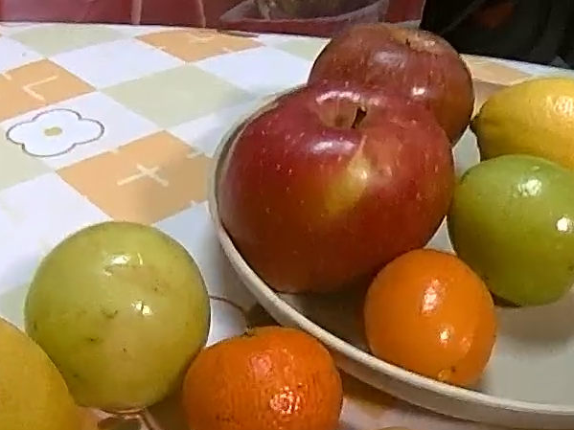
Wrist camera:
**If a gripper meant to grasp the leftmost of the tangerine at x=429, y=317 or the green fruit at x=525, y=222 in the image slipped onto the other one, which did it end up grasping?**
The green fruit

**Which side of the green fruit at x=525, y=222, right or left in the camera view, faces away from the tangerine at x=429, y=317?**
Right

